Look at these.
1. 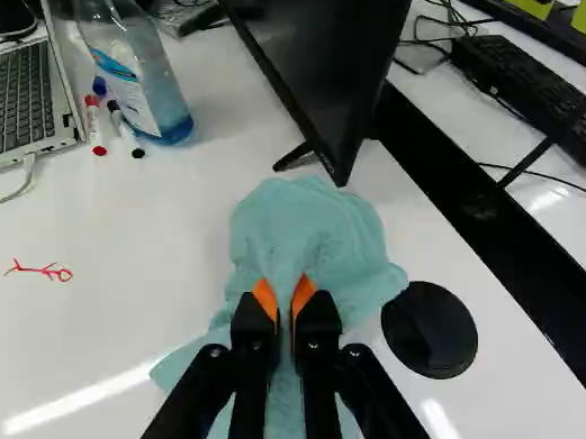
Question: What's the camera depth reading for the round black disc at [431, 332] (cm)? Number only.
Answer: 25.3

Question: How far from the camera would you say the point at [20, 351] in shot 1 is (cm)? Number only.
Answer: 23.1

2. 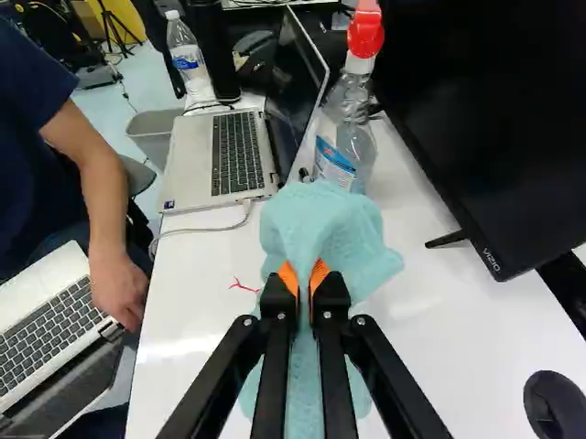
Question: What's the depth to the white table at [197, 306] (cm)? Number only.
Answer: 31.4

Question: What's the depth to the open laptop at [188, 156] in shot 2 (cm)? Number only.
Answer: 47.5

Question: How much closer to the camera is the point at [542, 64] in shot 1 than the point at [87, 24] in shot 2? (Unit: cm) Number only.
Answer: 213.4

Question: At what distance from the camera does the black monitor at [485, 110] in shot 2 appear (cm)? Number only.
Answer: 27.5

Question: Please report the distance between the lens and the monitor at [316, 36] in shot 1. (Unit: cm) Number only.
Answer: 23.9

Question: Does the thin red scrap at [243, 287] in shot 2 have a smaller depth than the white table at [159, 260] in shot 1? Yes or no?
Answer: no

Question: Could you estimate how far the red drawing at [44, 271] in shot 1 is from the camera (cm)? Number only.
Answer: 27.2

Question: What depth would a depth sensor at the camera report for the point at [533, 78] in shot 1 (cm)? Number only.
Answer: 41.8

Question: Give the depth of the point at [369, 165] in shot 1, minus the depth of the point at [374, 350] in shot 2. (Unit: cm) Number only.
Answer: 25.7

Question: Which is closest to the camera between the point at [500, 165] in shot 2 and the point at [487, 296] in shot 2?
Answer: point at [500, 165] in shot 2

